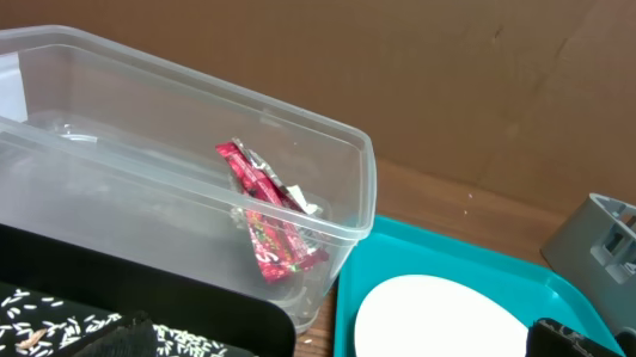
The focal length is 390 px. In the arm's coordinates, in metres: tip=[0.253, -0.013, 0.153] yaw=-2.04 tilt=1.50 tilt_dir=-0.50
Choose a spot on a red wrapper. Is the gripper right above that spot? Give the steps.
Red wrapper: at (285, 254)
Where the gripper would land: below the image
Offset right in the image: about -0.006 m
Offset up in the image: about 0.134 m
Image right, in the arm's axes = (cos(yaw), sin(yaw)) = (cos(-2.04), sin(-2.04)) = (-0.452, -0.892)
Image up, in the arm's axes = (-sin(yaw), cos(yaw)) = (0.892, -0.452)
Move = offset right * image right + offset up * image up = -0.006 * (-0.452, -0.892) + 0.134 * (0.892, -0.452) = (0.122, -0.055) m
Target = tip + move = (0.253, -0.013) + (0.122, -0.055) = (0.375, -0.068) m
Length of the move = sqrt(0.122^2 + (-0.055)^2) = 0.134 m
Lined up (within 0.02 m)? 0.134 >= 0.02, so no
